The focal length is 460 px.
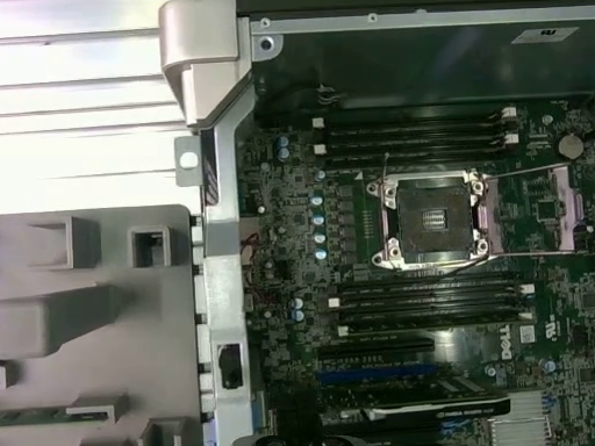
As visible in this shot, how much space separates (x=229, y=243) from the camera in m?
0.208

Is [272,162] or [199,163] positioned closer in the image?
[199,163]

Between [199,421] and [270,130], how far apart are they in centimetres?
23.7

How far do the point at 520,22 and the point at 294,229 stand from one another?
19.8 centimetres

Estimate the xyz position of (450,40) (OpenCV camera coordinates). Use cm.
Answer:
(7.9, -9.5, 24.5)

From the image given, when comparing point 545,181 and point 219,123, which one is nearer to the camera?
point 219,123

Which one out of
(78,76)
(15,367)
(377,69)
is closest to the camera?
(377,69)

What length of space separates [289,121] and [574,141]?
22.7 centimetres

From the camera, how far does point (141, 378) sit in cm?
35.2

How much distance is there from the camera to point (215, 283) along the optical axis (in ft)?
0.661

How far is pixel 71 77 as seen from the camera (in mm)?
369

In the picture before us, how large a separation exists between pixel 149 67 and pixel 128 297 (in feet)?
0.620

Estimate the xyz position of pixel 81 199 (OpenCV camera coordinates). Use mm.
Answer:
(-175, -19, 362)

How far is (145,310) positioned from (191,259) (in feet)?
0.177

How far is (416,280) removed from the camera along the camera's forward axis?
0.363m

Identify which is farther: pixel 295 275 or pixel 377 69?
pixel 295 275

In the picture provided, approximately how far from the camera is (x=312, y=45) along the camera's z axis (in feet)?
0.768

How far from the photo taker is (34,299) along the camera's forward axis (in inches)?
8.79

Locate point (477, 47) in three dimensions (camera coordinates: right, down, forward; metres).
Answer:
(0.099, -0.097, 0.262)

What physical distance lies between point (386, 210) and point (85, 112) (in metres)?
0.256

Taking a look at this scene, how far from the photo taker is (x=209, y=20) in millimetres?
210

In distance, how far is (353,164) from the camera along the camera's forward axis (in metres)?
0.365

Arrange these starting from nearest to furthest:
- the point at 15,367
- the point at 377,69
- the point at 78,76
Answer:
the point at 377,69
the point at 15,367
the point at 78,76
